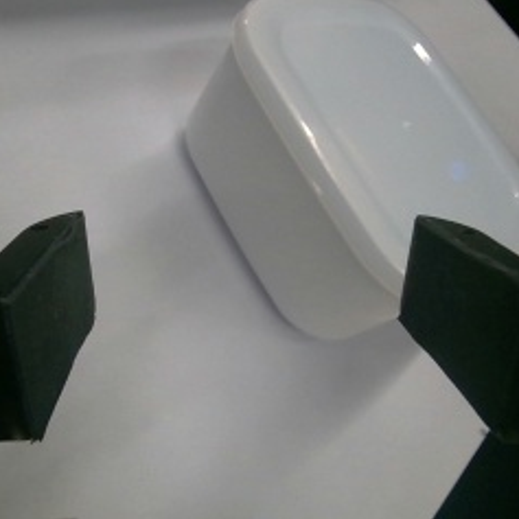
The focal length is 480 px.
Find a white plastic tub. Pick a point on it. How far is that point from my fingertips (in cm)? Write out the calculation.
Where the fingertips would meet: pixel (237, 238), depth ≈ 10.8 cm
White plastic tub: pixel (344, 143), depth ≈ 15.1 cm
Forward = object depth − fingertip depth = 15.1 − 10.8 = 4.3 cm
Right of the fingertips ≈ 3.6 cm
Down from the fingertips ≈ -3.2 cm
Distance = √(forward² + right² + down²) = √(4.3² + 3.6² + (-3.2)²) = 6.5 cm
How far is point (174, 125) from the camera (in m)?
0.21
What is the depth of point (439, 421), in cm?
20.4
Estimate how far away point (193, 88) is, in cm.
22.5
